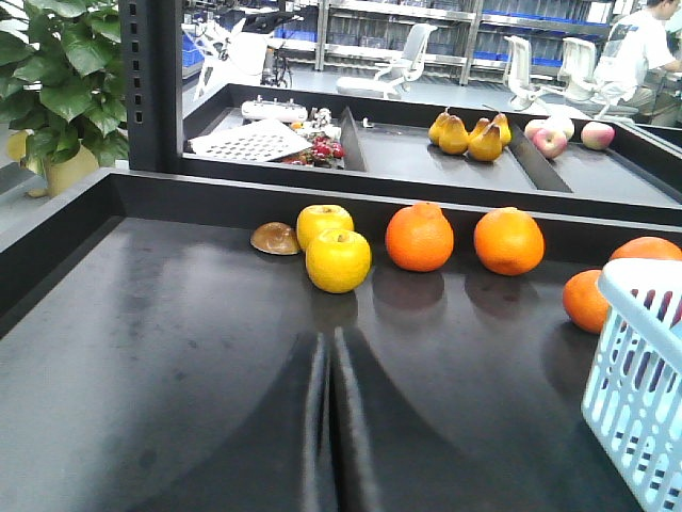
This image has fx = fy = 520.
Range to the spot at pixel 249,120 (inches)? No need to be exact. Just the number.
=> 55
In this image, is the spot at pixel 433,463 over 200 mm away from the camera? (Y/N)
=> N
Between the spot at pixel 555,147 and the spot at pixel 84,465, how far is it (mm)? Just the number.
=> 1252
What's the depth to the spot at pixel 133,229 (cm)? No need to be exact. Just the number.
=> 77
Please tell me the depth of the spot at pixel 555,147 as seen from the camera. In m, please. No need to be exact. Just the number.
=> 1.32
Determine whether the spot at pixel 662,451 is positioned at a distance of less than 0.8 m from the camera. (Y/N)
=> Y
